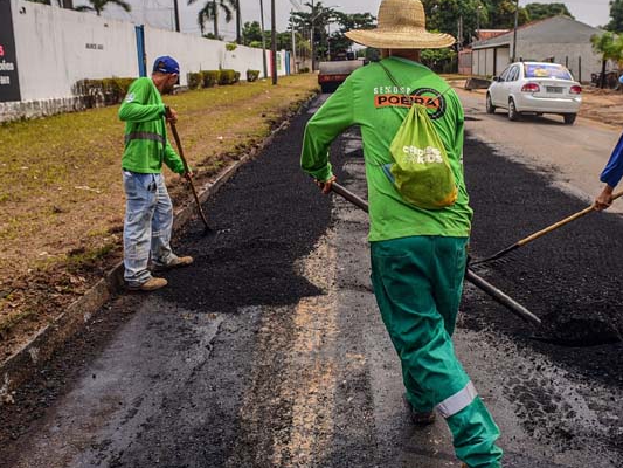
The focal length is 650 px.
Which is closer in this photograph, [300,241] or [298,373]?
[298,373]

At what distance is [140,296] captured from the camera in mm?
4941

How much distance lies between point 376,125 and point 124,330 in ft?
8.21

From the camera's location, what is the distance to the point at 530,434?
114 inches

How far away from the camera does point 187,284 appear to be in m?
5.05

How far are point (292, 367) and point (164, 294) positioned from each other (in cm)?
165

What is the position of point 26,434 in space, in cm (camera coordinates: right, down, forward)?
(-132, 93, 320)

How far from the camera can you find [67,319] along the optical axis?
14.1ft

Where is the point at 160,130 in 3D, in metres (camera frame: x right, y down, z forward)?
(-1.14, -0.79, 5.05)

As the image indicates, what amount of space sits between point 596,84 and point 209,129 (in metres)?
27.3

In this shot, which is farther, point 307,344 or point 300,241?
point 300,241

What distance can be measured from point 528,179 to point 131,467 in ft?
23.4

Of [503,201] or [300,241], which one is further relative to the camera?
[503,201]

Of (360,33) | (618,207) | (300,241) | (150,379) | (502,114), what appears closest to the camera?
(360,33)

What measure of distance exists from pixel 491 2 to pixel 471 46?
1394cm

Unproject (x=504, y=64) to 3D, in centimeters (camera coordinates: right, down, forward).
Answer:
(1525, -1337, 4994)

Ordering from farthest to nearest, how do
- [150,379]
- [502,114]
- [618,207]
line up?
[502,114] → [618,207] → [150,379]

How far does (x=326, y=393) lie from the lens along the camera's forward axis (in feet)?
11.0

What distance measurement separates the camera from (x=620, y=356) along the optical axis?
140 inches

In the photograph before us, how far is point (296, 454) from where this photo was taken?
284cm

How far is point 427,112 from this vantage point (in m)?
2.56

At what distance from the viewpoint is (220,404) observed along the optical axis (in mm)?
3292

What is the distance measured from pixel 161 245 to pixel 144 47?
22.5 metres
